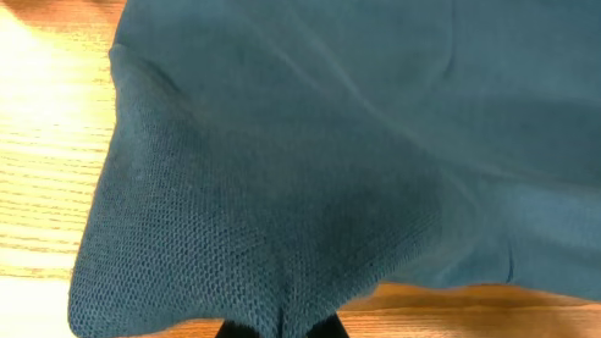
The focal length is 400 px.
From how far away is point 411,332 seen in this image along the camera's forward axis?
0.37 m

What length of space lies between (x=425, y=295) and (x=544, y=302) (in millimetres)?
124

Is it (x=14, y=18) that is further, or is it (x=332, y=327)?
(x=14, y=18)

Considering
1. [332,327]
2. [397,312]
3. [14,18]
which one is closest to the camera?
[332,327]

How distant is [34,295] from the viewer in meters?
0.30

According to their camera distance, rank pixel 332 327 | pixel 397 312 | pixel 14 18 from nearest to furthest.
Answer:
pixel 332 327 → pixel 14 18 → pixel 397 312

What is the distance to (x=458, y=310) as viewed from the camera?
0.38m

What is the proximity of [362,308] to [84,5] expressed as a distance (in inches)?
13.55

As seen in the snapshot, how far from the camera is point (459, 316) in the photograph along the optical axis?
37.6 centimetres

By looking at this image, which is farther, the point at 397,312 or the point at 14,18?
the point at 397,312

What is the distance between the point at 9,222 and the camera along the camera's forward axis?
11.75 inches

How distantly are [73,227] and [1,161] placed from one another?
7.4 cm

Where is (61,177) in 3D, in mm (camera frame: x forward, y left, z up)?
(305, 188, -7)

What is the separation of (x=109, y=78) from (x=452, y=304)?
359mm

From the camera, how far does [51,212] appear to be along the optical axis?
30.4cm

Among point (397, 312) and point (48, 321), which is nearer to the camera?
point (48, 321)

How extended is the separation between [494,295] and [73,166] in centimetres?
38.8

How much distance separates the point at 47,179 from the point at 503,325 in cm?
42.4

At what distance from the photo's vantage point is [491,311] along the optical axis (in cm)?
38.2

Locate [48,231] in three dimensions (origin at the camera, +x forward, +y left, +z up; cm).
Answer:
(30.4, 19.8, -4.9)

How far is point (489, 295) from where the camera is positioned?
38.1 centimetres

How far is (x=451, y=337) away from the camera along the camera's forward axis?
0.38m

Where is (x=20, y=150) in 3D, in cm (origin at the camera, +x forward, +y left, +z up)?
(29.8, 21.8, 1.4)
